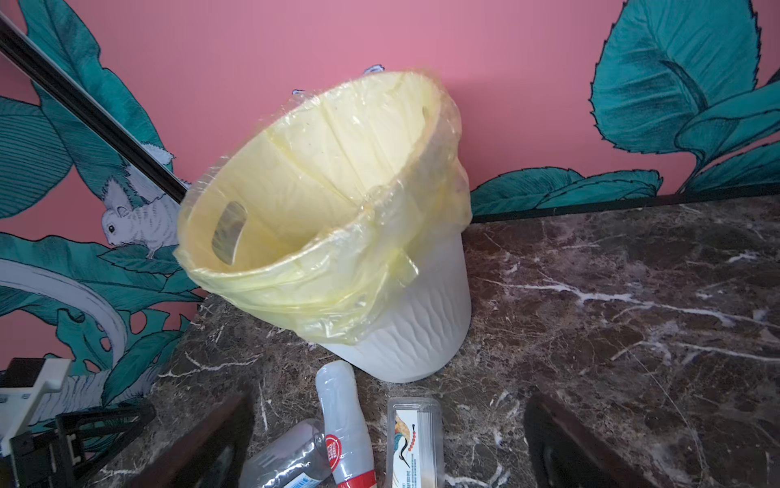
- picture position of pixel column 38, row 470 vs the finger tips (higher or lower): lower
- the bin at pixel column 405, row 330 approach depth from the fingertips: 15.2 centimetres
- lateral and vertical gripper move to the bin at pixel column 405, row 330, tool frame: 1.8 centimetres right, 10.3 centimetres down
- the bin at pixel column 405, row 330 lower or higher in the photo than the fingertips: higher
